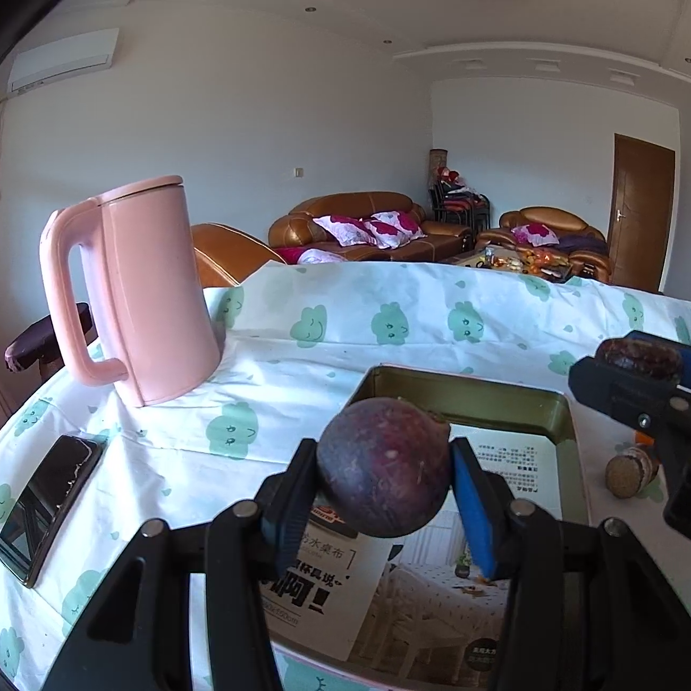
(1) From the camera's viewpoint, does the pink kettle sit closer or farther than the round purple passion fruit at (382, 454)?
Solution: farther
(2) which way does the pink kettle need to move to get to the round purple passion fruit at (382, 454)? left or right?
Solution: right
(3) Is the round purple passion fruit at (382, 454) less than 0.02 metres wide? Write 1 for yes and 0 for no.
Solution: 0
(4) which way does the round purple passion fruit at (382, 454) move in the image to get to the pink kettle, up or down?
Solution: up
